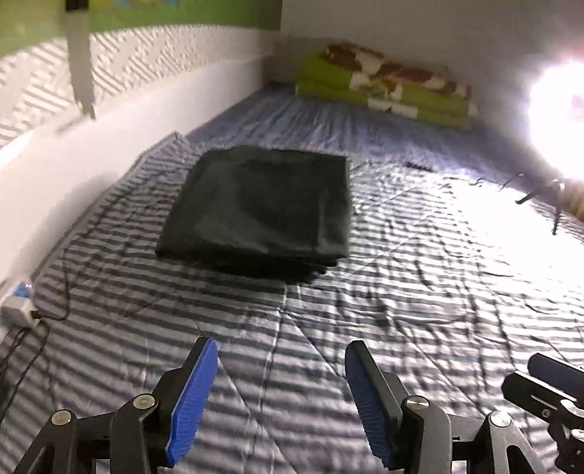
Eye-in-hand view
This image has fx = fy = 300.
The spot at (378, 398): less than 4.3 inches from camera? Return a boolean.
true
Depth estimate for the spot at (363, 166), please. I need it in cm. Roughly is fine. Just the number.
76
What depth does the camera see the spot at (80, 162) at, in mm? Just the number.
463
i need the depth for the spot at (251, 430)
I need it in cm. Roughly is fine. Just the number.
26
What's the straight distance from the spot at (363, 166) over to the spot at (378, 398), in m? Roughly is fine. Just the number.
0.74
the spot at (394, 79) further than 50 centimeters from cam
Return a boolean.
true
